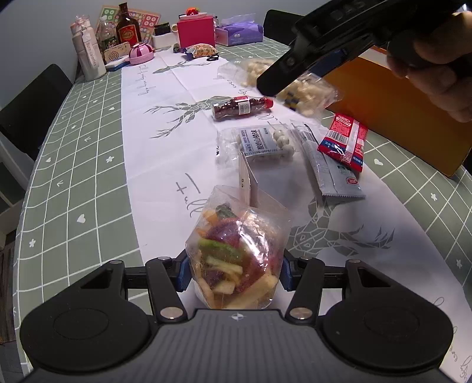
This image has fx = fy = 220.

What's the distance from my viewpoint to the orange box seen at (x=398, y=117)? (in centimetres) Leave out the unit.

26.5

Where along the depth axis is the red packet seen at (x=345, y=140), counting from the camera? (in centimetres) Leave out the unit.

26.3

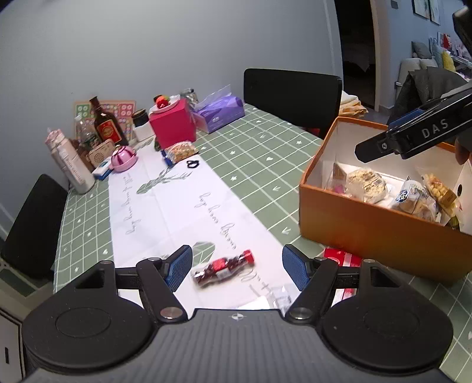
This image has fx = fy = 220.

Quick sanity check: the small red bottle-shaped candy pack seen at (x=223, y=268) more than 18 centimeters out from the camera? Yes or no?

yes

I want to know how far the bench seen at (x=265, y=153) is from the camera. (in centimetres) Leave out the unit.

53.9

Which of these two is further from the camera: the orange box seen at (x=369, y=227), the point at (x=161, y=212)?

point at (x=161, y=212)

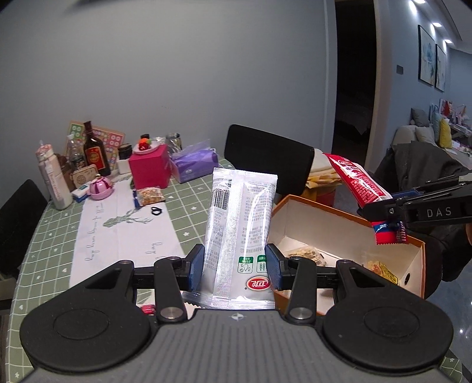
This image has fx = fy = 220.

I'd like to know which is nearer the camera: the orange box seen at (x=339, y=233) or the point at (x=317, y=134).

orange box seen at (x=339, y=233)

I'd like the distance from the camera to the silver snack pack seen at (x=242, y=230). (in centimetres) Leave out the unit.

16.2

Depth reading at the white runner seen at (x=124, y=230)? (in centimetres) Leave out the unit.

53.8

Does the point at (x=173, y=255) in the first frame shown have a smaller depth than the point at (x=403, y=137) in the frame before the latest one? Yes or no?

no

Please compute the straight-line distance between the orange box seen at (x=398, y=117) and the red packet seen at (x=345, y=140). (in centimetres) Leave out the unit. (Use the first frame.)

12.3

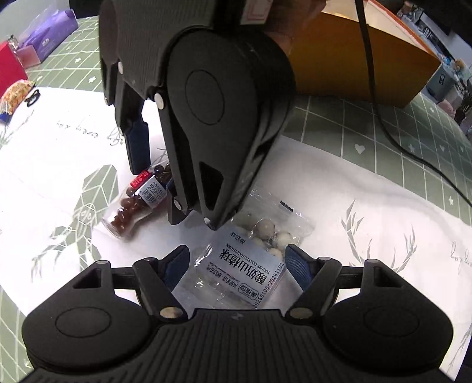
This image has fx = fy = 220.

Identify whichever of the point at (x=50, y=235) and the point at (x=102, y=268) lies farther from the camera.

point at (x=50, y=235)

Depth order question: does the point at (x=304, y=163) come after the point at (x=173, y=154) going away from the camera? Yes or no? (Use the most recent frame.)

yes

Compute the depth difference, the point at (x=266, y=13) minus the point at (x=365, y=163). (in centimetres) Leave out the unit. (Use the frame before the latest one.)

-132.2

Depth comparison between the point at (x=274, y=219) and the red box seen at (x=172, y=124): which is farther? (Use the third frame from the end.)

red box seen at (x=172, y=124)

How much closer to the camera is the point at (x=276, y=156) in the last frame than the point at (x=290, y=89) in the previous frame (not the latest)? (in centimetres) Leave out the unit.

89.3

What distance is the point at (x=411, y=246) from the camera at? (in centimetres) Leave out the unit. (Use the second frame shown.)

21.5

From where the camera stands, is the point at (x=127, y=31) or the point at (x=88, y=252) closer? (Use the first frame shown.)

point at (x=88, y=252)

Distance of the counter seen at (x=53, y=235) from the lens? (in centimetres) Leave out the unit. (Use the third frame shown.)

51.0

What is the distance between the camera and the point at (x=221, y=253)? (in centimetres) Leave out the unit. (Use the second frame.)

36.6

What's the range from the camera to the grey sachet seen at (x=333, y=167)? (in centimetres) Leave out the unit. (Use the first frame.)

24.2

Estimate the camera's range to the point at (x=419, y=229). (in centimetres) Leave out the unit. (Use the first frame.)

19.9

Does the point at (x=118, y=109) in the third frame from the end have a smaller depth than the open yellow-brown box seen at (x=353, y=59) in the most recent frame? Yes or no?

no

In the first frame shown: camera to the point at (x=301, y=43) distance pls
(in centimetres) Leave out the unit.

9.4

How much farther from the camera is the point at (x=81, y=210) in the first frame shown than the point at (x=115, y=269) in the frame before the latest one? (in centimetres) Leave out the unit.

15.0

